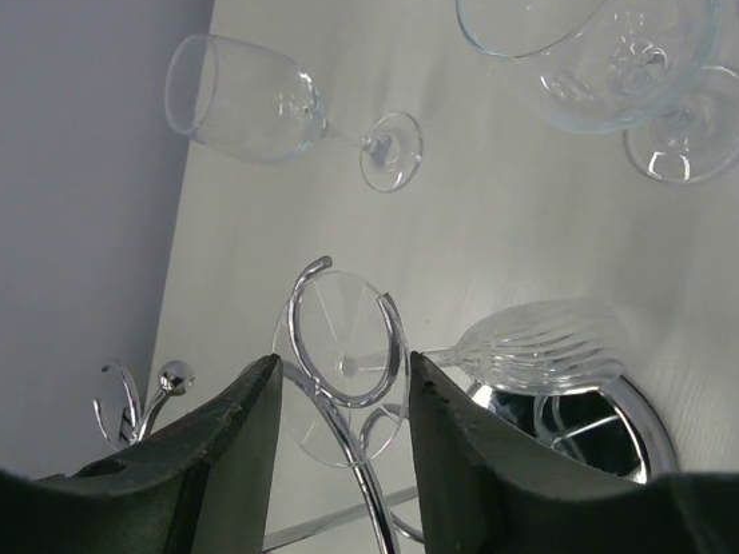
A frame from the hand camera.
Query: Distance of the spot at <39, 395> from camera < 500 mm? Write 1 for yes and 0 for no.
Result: 0
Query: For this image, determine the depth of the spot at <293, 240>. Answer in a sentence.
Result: From the viewpoint of this photo, the spot at <293, 240> is 55.3 cm away.
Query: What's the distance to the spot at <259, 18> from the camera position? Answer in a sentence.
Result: The spot at <259, 18> lies at roughly 61.9 cm from the camera.
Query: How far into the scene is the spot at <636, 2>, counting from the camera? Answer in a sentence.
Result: Measured from the camera, the spot at <636, 2> is 33.6 cm away.
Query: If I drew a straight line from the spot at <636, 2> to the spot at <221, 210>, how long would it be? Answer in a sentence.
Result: The 3D distance between the spot at <636, 2> and the spot at <221, 210> comes to 48.4 cm.
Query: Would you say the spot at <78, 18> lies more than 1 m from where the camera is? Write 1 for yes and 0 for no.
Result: 0
